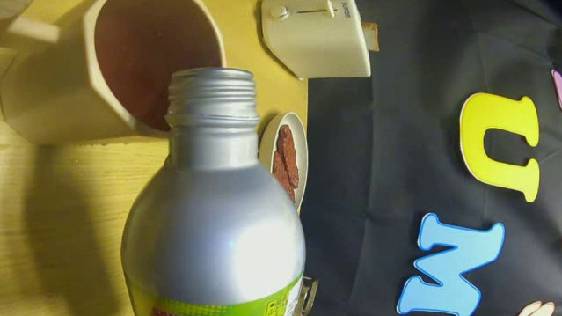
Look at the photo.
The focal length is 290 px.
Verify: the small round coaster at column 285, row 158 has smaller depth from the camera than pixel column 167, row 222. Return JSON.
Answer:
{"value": false}
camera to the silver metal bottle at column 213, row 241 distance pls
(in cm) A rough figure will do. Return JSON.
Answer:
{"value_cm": 7}
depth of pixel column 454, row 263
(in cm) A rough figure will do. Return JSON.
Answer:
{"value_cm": 66}
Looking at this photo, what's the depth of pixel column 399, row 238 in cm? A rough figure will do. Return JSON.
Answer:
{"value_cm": 71}
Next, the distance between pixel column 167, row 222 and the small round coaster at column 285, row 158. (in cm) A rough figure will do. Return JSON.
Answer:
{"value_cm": 45}
